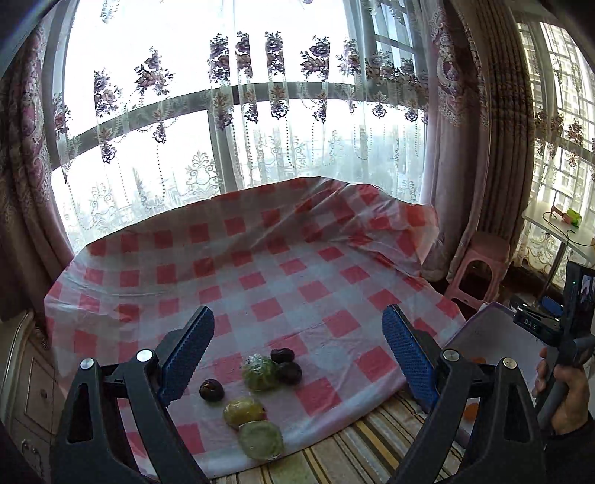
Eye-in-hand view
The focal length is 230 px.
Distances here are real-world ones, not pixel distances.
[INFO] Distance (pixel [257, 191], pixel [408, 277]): 50 cm
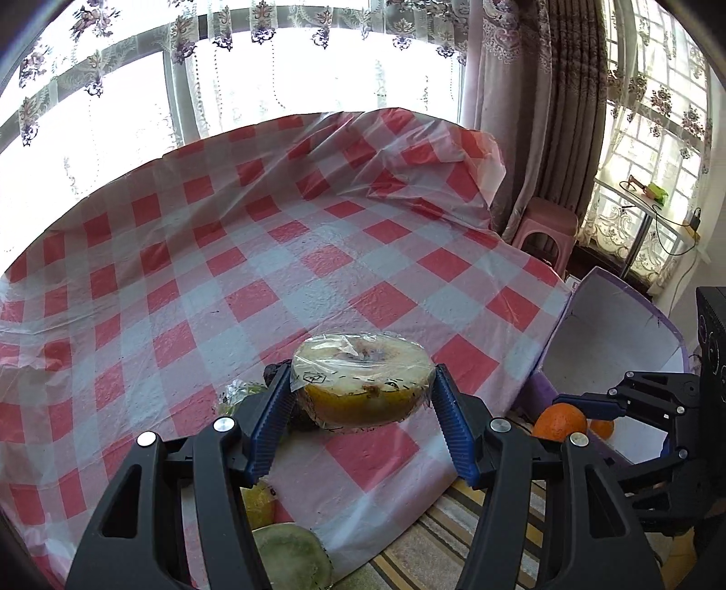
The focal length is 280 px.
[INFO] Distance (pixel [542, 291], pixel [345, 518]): 34 cm
